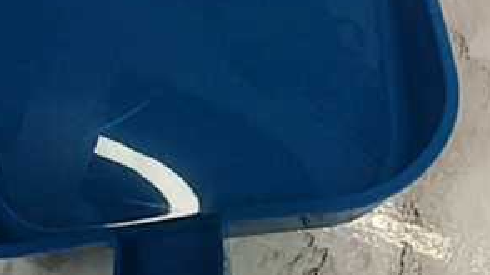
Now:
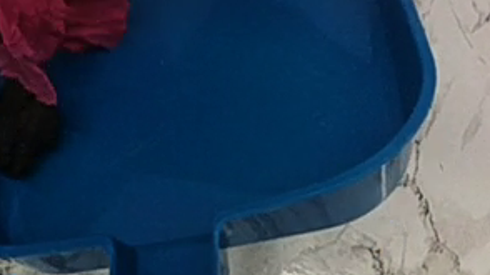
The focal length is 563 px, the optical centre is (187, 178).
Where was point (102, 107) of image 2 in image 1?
moved
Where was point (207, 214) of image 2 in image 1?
moved
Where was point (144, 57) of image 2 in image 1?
moved
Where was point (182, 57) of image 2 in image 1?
moved
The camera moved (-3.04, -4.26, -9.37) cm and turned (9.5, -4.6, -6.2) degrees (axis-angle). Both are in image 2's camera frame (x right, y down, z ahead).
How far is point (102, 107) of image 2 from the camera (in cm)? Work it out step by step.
In image 1: it moved, so can't triangulate
Depth ≈ 14.2 cm
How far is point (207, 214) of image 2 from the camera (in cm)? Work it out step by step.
In image 1: it moved, so can't triangulate
Depth ≈ 12.4 cm
